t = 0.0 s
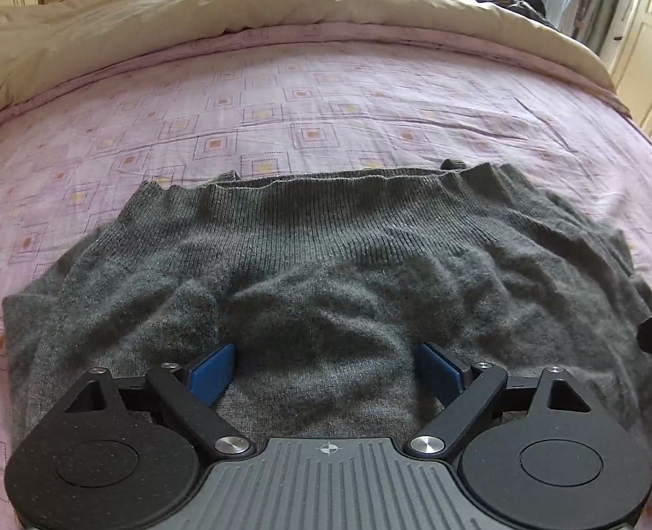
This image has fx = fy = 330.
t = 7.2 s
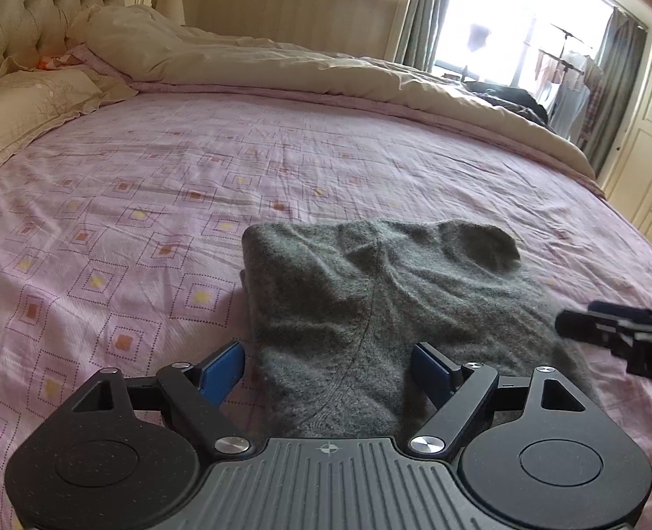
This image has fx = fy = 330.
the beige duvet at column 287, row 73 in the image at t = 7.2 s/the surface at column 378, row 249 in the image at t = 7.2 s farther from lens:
The beige duvet at column 287, row 73 in the image at t = 7.2 s.
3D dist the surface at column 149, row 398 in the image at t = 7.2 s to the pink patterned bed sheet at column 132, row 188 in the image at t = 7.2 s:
28 cm.
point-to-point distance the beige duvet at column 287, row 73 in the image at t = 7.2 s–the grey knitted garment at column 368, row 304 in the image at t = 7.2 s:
72 cm.
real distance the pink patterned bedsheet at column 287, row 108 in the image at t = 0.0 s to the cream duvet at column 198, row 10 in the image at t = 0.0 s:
29 cm.
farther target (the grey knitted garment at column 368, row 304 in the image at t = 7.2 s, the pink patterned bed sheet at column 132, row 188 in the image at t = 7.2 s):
The pink patterned bed sheet.
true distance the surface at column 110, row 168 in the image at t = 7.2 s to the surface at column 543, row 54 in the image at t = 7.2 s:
301 cm.
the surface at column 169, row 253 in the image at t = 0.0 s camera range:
18 cm.
